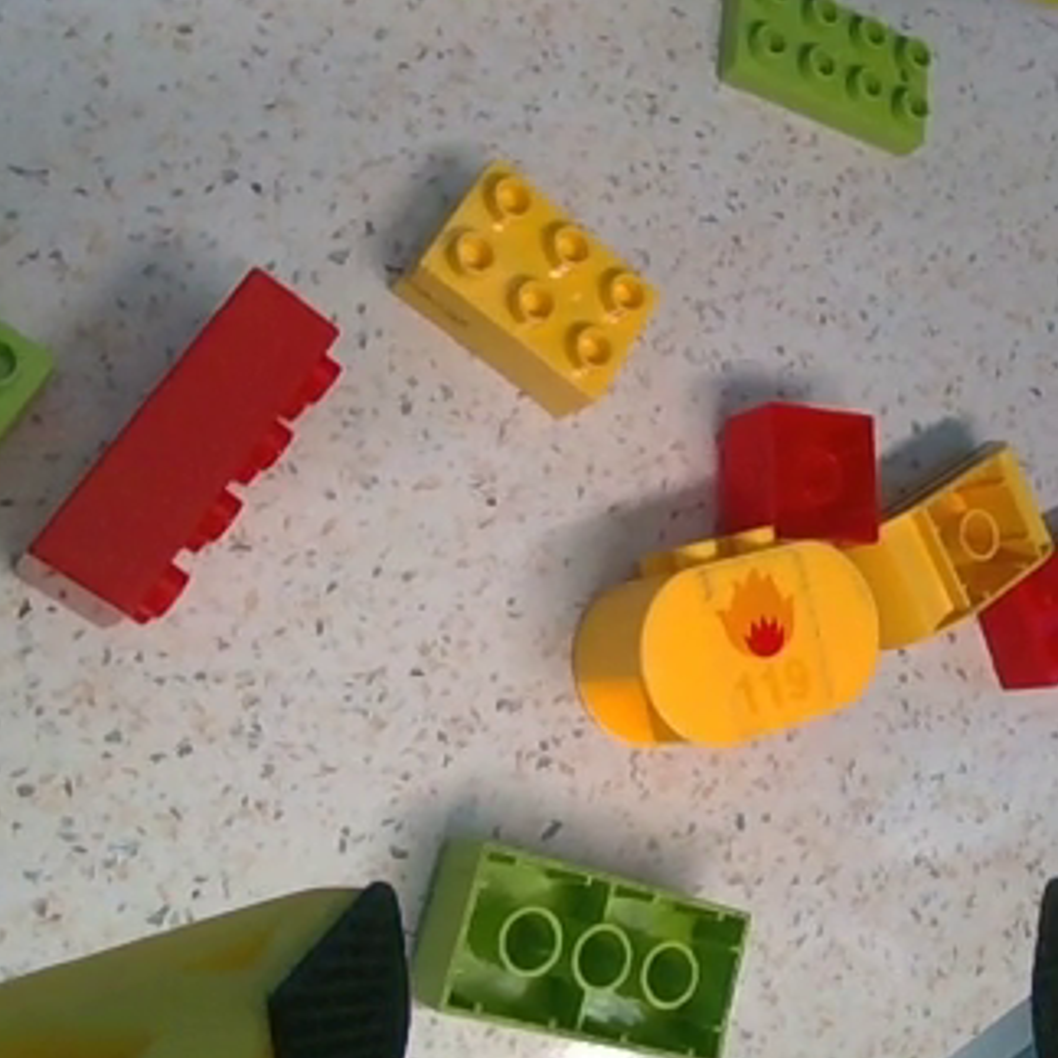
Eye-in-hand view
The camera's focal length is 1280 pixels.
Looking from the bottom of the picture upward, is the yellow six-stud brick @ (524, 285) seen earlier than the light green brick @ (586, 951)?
No.

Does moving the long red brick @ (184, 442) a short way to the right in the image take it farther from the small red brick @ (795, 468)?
No.

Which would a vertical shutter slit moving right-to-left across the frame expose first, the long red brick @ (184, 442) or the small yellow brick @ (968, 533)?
The small yellow brick.

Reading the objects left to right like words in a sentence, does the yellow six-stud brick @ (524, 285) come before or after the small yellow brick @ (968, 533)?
Before.

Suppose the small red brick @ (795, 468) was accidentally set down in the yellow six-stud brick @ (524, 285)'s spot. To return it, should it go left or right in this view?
Right.

